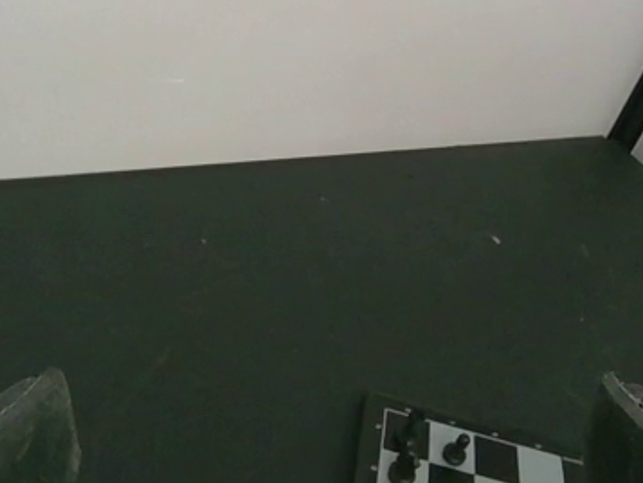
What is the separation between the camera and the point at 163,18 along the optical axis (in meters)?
0.593

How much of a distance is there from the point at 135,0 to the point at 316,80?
0.671 ft

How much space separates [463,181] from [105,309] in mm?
412

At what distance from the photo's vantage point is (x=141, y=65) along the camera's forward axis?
24.29 inches

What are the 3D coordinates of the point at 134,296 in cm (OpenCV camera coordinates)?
(-14.2, 4.1, 54.3)

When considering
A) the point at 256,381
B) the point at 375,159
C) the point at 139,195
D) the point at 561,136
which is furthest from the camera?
the point at 561,136

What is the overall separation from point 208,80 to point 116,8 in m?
0.114

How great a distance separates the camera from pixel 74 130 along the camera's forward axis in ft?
2.091

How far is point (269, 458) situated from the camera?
46.9 cm

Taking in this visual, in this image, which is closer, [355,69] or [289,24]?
[289,24]

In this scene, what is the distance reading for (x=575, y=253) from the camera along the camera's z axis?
0.717 metres

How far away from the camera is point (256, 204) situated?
2.161 feet

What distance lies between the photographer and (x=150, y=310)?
537mm

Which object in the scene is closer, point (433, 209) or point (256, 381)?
point (256, 381)

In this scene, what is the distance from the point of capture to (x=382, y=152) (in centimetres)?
77.7

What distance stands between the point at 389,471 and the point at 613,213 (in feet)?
1.545

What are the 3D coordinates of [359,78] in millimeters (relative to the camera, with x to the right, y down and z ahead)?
(40, -171, 729)

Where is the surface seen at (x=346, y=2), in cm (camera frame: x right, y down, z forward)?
(2.4, -22.7, 65.5)

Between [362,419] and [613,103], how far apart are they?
65.6 cm

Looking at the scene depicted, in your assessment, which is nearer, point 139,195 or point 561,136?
point 139,195

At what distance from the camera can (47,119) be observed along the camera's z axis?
0.618m

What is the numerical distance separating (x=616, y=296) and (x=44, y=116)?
0.555 m

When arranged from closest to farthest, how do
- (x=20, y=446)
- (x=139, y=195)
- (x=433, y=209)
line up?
(x=20, y=446) → (x=139, y=195) → (x=433, y=209)
